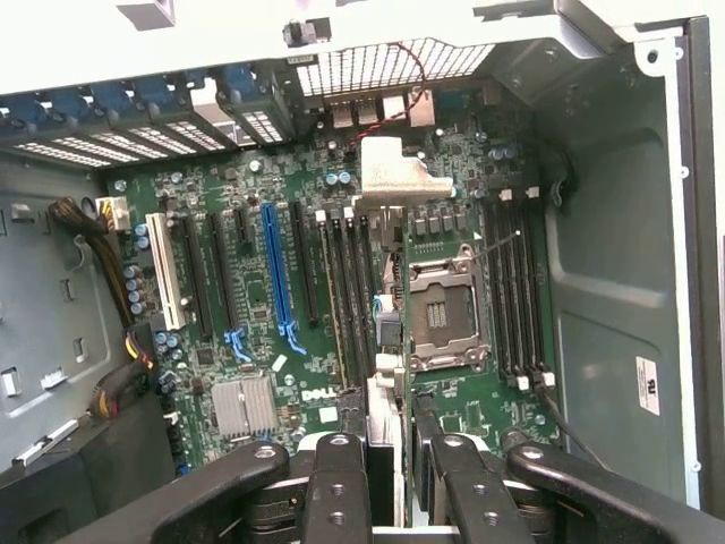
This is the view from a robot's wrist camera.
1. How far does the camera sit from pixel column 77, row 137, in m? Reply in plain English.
The camera is 0.234 meters from pixel column 77, row 137.
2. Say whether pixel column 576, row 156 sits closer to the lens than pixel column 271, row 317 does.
yep
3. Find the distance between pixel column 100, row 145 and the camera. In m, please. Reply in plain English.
Looks like 0.257 meters.
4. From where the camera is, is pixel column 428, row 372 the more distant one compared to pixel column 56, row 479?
yep
